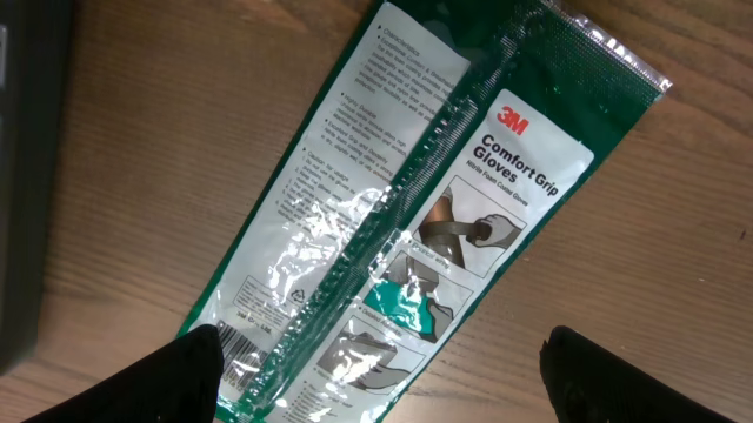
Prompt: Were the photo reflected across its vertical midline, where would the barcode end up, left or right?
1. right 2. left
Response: 1.

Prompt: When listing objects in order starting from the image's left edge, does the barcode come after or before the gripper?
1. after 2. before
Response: 2.

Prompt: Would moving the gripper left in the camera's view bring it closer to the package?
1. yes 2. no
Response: 2.

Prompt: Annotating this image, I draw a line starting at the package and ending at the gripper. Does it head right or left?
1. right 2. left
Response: 2.

